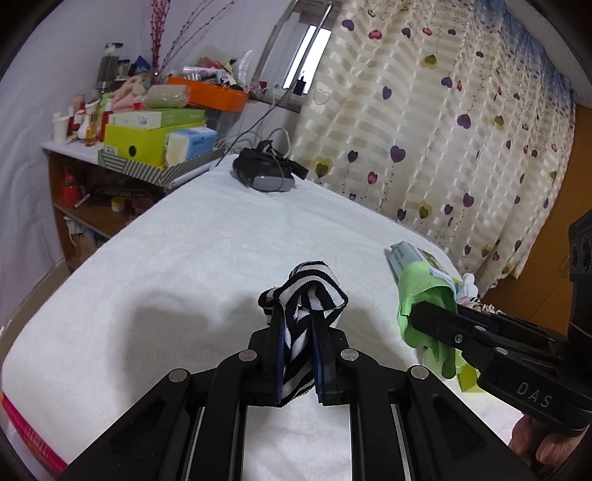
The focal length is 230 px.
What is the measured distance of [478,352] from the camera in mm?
75

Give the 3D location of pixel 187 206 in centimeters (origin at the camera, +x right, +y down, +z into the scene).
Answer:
(-17.7, -7.4, 33.7)

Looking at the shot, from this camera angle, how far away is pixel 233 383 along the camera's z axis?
0.206ft

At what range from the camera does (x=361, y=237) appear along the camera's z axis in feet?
1.576

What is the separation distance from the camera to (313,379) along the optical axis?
0.098 meters

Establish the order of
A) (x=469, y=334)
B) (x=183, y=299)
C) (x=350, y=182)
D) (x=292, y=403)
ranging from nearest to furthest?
(x=469, y=334) < (x=292, y=403) < (x=183, y=299) < (x=350, y=182)

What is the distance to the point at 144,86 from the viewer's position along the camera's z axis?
1.729 ft

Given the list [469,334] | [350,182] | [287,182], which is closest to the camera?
[469,334]

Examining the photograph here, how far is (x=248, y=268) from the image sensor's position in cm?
28.1

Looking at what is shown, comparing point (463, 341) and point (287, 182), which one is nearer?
point (463, 341)

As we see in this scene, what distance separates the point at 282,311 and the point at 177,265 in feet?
0.603

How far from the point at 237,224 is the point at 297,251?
0.335ft

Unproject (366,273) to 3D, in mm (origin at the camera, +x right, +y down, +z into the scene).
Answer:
(120, 37, 373)

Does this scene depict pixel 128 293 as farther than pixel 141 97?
No

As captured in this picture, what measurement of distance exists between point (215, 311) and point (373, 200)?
0.793m

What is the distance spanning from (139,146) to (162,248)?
28.3 cm

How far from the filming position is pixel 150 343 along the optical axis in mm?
157

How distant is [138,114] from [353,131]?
0.633 m

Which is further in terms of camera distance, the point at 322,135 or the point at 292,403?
the point at 322,135

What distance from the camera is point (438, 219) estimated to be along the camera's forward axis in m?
0.822

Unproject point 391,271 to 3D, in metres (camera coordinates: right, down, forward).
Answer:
(0.185, 0.039, 0.412)

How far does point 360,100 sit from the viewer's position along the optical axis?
612mm

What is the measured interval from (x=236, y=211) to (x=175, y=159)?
218 millimetres
